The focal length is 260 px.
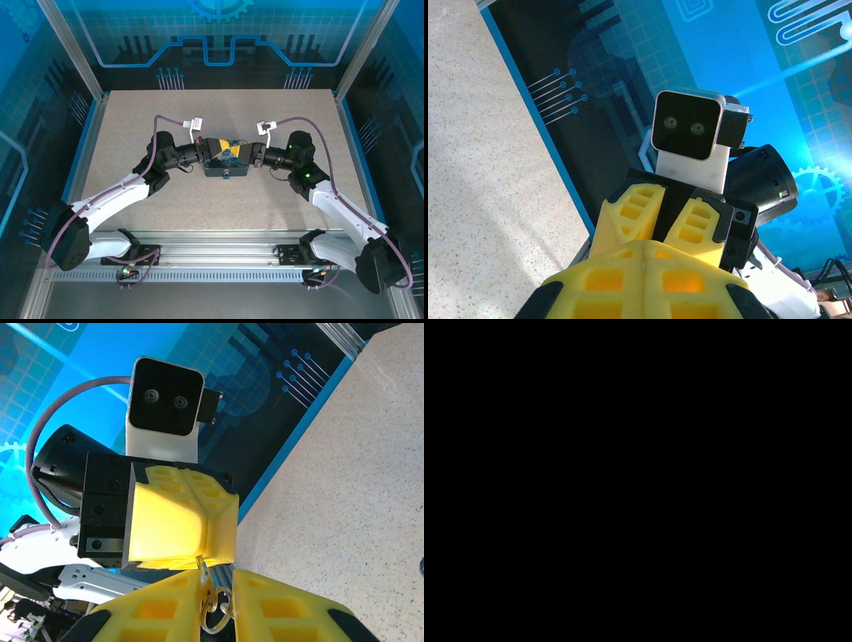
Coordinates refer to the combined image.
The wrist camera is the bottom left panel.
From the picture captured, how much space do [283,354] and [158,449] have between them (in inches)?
27.41

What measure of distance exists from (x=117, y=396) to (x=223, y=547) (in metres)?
0.668

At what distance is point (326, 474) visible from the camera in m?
0.542

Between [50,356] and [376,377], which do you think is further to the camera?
[50,356]

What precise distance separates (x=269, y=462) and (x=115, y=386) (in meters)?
0.484

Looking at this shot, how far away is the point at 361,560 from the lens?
14.77 inches

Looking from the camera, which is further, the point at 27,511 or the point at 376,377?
the point at 27,511

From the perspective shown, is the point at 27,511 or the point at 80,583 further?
the point at 27,511

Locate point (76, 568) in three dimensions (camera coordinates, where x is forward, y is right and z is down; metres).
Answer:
(0.440, -0.233, 0.142)

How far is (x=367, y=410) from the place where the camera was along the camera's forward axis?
0.542 m

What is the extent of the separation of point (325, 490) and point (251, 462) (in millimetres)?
305

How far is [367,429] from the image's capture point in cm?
51.1

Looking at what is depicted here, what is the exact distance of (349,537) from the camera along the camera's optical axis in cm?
41.4

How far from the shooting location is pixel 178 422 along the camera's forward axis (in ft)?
0.561

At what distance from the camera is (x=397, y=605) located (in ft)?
1.008

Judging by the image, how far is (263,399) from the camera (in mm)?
751

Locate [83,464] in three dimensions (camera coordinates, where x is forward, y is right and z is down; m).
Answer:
(0.212, -0.107, -0.017)

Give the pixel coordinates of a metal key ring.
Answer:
[217,613]
